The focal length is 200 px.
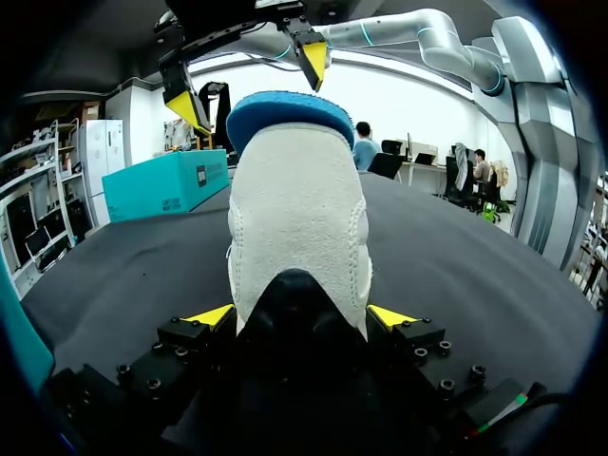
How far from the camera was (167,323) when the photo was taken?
6.2cm

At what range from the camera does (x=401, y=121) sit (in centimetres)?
284.3

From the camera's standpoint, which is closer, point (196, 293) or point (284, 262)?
point (284, 262)

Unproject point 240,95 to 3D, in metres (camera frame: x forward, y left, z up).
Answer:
(2.559, 0.987, 2.205)

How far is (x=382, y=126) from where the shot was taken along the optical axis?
9.468ft

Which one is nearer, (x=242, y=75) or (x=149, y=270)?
(x=149, y=270)

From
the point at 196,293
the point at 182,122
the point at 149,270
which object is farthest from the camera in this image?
the point at 182,122

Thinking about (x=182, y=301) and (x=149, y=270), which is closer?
(x=182, y=301)

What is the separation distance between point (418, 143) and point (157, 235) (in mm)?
3928

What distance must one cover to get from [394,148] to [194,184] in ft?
6.810

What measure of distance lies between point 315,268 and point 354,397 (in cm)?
7.1

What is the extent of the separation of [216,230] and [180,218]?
13.2 cm

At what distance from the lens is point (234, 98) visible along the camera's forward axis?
2.564m

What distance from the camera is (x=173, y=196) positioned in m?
0.377

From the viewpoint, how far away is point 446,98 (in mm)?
2592

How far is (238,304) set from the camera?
0.080 m

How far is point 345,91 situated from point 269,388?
357.8cm

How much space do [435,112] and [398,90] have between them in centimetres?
90.6

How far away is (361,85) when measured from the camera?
258.8 centimetres

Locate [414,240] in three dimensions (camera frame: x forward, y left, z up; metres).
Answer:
(0.240, -0.150, -0.010)

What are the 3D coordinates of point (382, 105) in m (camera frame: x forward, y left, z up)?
(2.737, -1.368, 2.176)

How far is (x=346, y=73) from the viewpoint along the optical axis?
8.228ft

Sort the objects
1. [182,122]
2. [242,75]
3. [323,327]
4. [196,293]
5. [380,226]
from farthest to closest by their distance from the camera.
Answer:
[182,122], [242,75], [380,226], [196,293], [323,327]
